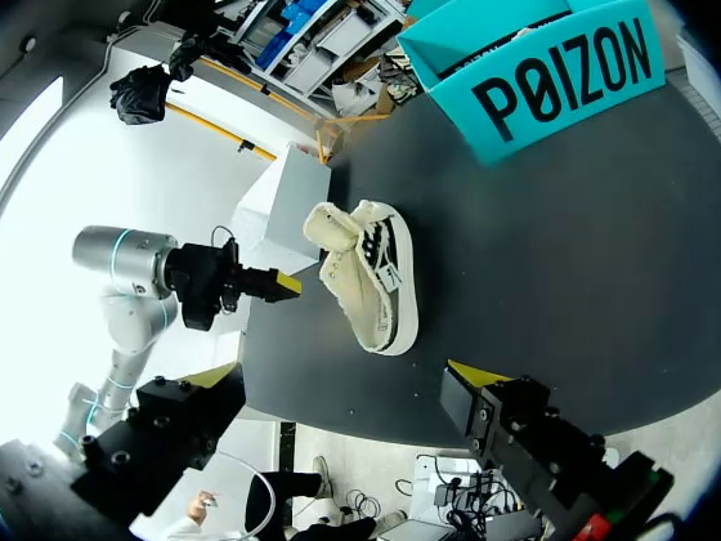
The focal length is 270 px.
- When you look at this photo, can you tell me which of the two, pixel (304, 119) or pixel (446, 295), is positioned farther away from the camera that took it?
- Pixel (304, 119).
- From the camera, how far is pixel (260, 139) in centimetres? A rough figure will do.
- 216cm.
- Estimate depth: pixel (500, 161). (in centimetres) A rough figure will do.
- 34cm.
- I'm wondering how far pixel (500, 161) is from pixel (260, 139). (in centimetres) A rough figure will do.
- 237cm.
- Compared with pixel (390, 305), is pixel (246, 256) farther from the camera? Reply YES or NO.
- YES.
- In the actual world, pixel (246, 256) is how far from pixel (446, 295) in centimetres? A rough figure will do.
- 45cm.
